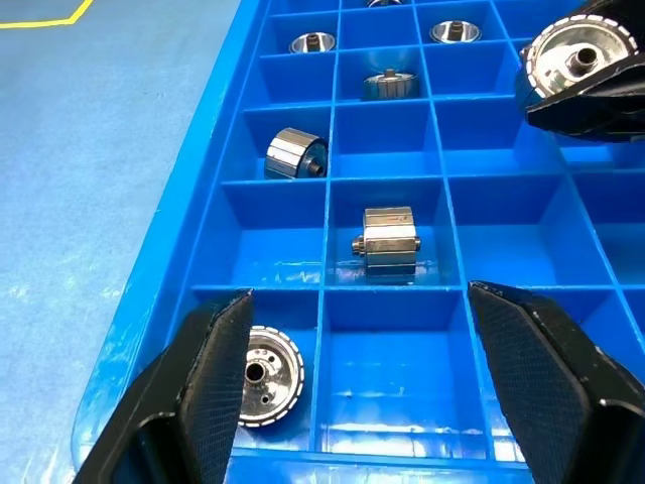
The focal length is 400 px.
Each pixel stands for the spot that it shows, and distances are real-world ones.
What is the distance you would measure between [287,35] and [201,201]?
171mm

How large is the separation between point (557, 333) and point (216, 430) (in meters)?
0.064

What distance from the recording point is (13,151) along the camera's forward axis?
1.002 feet

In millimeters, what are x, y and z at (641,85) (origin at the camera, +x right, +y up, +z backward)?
(107, 54, -131)

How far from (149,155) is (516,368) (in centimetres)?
28.3

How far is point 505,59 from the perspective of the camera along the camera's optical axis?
0.229m

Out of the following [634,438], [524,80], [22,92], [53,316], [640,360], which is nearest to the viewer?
[634,438]

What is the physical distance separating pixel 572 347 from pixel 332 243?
131 mm

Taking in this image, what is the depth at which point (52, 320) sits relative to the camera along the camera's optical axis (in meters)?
0.222

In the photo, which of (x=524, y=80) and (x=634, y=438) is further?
(x=524, y=80)

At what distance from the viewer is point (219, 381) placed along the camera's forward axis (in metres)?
0.075

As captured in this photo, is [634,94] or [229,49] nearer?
[634,94]

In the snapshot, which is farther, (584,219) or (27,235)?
(27,235)

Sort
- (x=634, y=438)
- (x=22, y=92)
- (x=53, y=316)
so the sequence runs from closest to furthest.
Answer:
(x=634, y=438)
(x=53, y=316)
(x=22, y=92)

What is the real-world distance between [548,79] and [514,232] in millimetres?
77

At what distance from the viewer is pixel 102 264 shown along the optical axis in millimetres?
240

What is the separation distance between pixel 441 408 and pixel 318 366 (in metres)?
0.058

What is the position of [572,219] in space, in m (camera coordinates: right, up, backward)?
(0.109, 0.011, -0.170)

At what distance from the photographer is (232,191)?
19.2 centimetres

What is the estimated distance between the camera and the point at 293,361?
0.160 metres

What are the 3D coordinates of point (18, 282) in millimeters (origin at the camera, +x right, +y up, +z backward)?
(-184, -23, -238)

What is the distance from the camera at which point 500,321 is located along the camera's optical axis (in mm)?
88

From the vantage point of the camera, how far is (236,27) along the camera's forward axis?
241 mm
